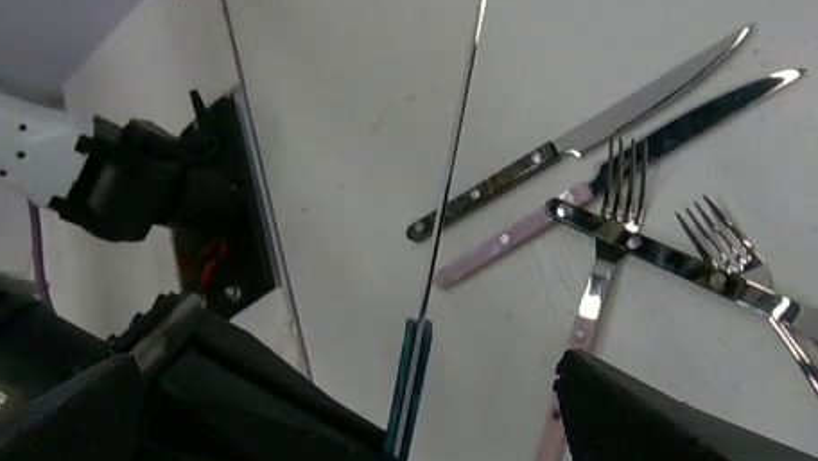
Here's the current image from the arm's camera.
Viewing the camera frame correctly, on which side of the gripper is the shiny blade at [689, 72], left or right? right
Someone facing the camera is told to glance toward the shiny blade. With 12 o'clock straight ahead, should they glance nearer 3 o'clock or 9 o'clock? 9 o'clock
